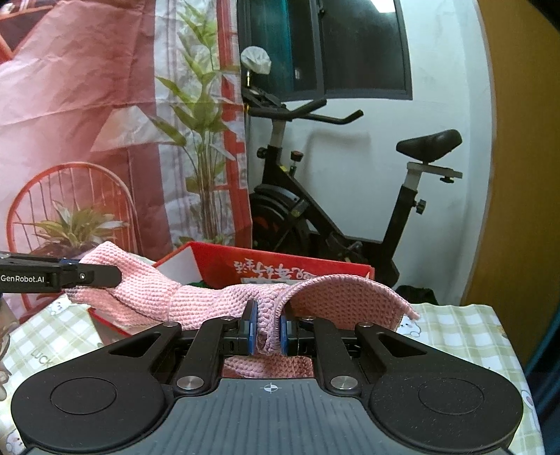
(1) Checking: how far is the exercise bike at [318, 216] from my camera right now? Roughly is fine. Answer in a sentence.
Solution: Seen from the camera, the exercise bike at [318, 216] lies at a depth of 1.07 metres.
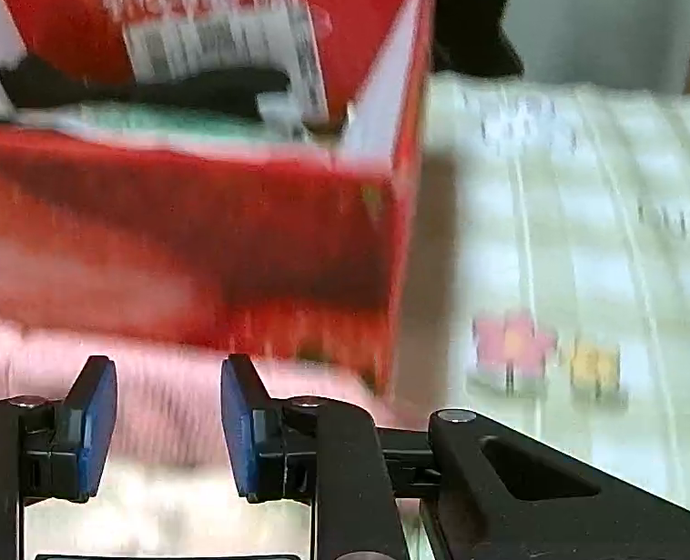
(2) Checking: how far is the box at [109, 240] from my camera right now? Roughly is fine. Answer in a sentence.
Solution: Seen from the camera, the box at [109, 240] lies at a depth of 0.23 metres.
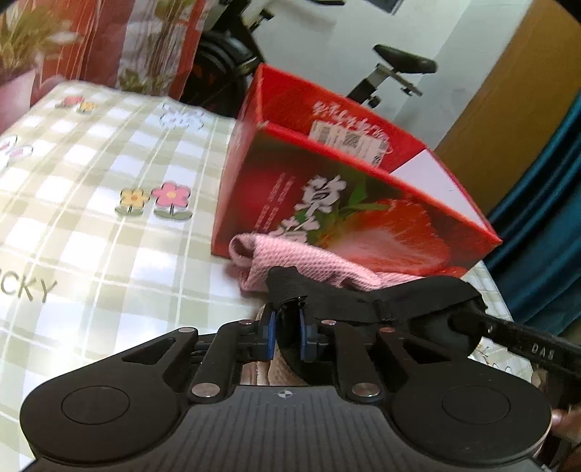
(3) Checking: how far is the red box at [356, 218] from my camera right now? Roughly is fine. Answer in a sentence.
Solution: Seen from the camera, the red box at [356, 218] lies at a depth of 0.21 metres.
